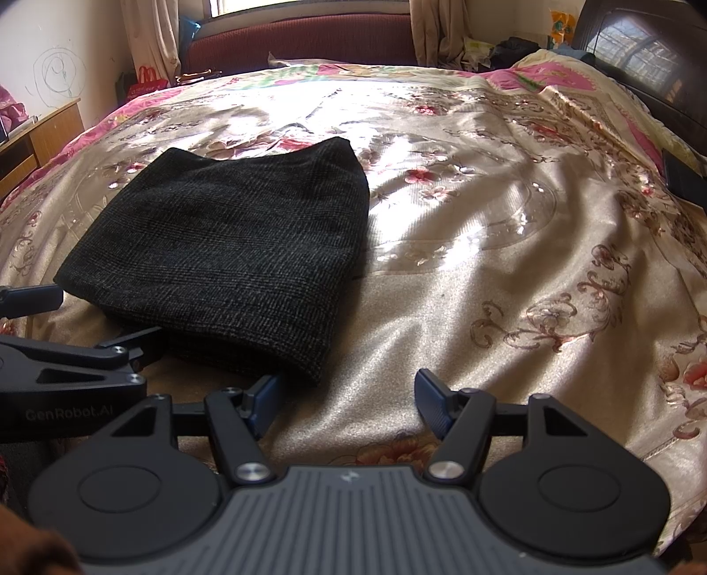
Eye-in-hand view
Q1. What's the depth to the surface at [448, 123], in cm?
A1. 51.9

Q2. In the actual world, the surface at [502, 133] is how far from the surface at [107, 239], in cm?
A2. 61.6

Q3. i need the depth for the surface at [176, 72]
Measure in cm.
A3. 167.7

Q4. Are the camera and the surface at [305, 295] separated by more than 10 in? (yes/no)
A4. no

